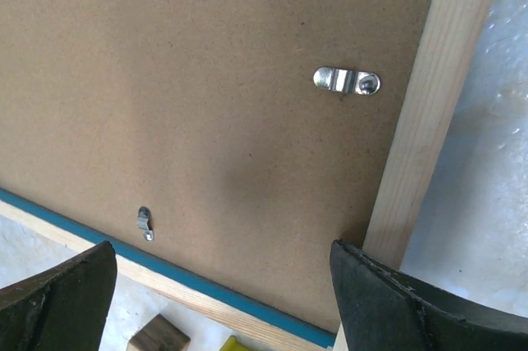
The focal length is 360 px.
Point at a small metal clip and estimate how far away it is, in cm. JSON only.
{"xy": [335, 79], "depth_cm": 12.9}
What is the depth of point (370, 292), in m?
0.11
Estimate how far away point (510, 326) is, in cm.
6.5
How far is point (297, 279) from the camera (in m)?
0.17
